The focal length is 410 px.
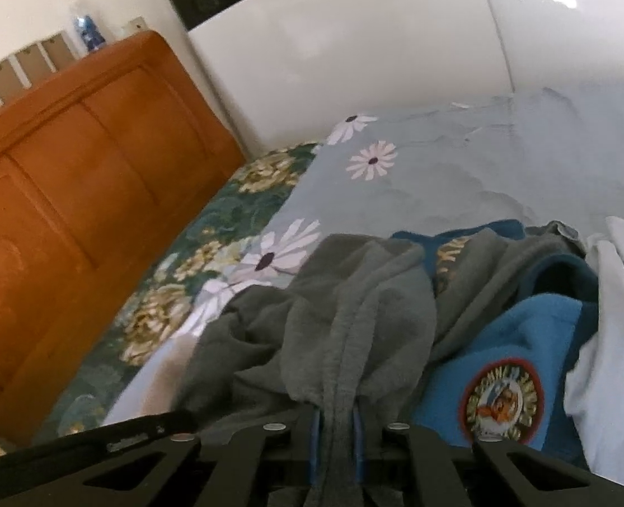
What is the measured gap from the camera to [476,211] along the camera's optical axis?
2.086ft

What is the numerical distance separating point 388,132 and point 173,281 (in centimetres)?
63.8

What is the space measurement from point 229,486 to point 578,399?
18.8 centimetres

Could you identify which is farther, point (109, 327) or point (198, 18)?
point (198, 18)

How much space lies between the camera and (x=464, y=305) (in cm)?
27.4

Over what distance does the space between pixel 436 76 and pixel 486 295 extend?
119.1cm

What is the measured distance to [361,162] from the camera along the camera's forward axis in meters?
0.957

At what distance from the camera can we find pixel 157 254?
1.107 metres

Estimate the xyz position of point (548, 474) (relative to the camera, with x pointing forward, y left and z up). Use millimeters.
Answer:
(64, -47, -42)

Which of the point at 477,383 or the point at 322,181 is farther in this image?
the point at 322,181

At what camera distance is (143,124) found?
112.7 cm

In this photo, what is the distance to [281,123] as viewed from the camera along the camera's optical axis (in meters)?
1.615

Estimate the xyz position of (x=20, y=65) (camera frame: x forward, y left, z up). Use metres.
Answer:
(0.927, 0.858, 0.592)

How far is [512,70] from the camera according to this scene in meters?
1.134

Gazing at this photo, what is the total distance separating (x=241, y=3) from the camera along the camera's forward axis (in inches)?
51.99

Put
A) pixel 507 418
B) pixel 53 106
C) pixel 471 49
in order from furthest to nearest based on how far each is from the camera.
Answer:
pixel 471 49 → pixel 53 106 → pixel 507 418

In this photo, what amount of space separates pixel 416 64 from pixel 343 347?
1.337m

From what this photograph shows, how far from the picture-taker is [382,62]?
129.4cm

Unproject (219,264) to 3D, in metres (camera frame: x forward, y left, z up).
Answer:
(0.920, 0.206, -0.023)

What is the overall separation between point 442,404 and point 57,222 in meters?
0.958

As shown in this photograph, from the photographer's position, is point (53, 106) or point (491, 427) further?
point (53, 106)

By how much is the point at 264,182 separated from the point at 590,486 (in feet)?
3.889

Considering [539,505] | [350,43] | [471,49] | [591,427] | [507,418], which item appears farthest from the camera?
[350,43]
